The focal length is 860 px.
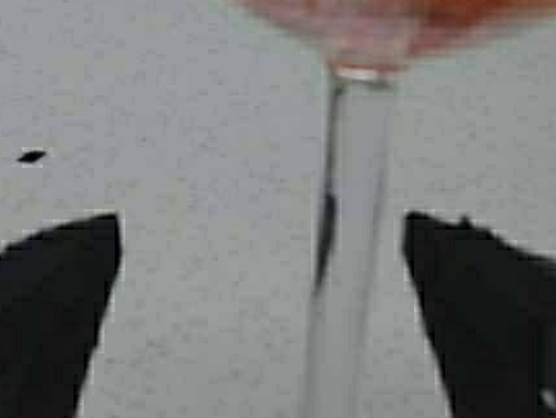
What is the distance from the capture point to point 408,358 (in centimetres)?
19.6

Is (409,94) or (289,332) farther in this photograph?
(409,94)

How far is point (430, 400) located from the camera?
185 millimetres

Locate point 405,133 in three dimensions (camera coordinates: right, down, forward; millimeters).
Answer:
(44, -26, 295)

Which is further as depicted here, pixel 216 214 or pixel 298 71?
pixel 298 71

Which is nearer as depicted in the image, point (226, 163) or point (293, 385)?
point (293, 385)

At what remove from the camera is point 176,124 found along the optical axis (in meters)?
0.294

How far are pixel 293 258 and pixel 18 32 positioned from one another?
19.7 cm

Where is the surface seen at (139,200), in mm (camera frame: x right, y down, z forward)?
(-40, -2, 251)

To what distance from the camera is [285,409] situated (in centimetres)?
18.0

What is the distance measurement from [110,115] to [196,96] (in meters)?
0.034

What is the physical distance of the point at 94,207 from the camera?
248 mm

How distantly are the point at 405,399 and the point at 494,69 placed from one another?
0.199m

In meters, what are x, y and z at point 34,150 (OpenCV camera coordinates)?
(-0.078, -0.019, 0.274)

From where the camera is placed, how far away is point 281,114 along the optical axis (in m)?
0.304

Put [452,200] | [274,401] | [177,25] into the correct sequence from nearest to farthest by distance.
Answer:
[274,401], [452,200], [177,25]

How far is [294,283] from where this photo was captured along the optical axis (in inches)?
8.63

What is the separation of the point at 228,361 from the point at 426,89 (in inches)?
6.73

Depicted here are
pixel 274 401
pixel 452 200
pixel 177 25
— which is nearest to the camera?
pixel 274 401

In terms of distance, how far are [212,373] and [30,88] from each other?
16.8 cm

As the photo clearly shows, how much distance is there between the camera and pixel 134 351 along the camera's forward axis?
0.637 ft

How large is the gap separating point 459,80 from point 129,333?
0.190 m

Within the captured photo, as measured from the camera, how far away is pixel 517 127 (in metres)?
0.302
